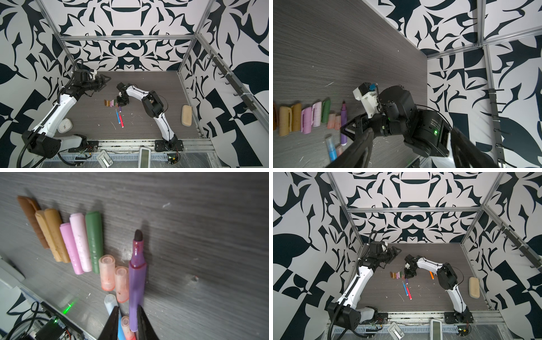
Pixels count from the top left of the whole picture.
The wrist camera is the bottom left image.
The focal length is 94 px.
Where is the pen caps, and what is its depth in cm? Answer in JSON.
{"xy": [79, 241], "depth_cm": 9.0}
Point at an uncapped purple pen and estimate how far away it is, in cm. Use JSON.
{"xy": [137, 285], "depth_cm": 8.3}
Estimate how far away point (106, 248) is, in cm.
9.6
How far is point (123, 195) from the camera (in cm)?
6.6
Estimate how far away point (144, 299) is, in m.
0.107
